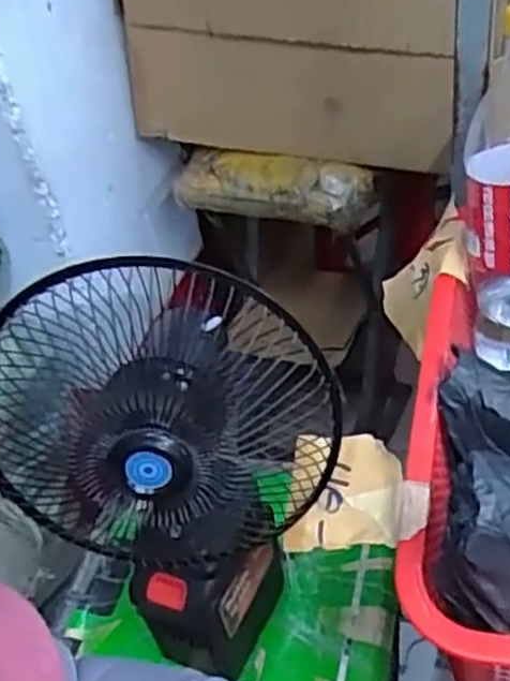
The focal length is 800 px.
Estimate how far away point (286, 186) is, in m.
1.20
